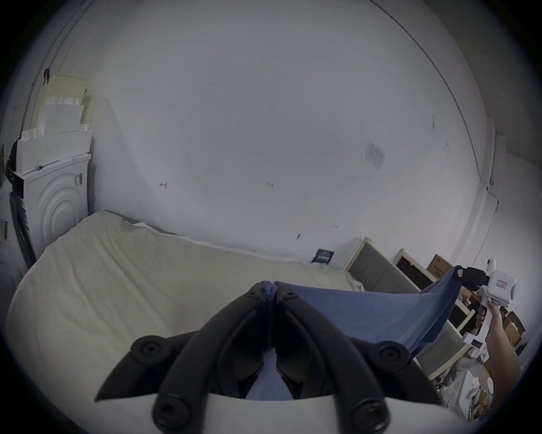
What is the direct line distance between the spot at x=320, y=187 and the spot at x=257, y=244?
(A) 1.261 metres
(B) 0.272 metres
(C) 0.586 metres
C
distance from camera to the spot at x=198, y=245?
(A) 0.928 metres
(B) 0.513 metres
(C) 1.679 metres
A
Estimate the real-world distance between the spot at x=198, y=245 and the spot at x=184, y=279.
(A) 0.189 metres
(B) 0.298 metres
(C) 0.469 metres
B
